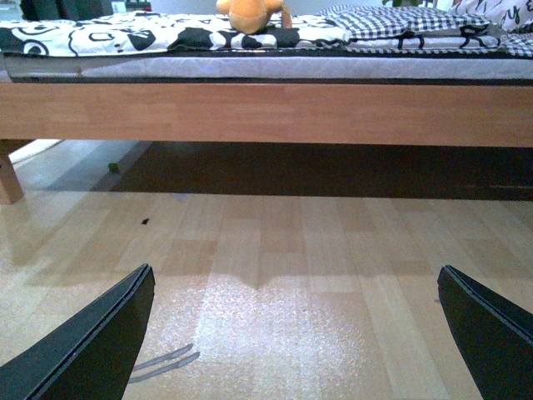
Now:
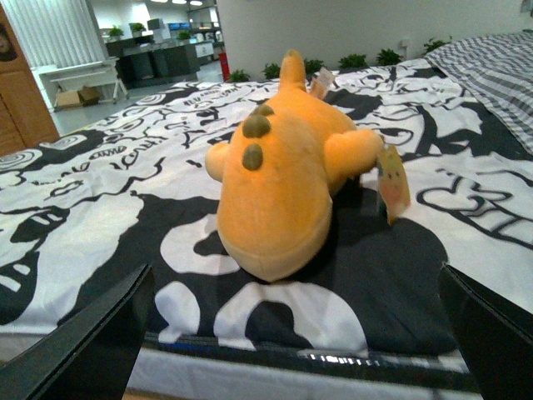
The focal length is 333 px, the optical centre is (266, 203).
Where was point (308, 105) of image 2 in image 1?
out of view
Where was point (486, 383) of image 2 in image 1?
on the gripper
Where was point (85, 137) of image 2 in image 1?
out of view
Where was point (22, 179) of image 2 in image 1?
out of view
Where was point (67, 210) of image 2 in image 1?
out of view
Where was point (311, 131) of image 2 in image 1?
out of view
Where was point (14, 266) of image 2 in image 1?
out of view
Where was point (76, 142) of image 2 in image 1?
out of view
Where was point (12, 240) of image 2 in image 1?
out of view
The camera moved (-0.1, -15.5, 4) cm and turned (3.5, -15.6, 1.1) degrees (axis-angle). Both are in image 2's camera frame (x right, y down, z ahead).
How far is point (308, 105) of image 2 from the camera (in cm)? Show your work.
In image 1: out of view, so can't triangulate
Depth by eye: about 33.7 cm
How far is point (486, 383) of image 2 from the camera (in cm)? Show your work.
In image 1: it moves with the camera, so can't triangulate
Depth by eye: about 8.2 cm
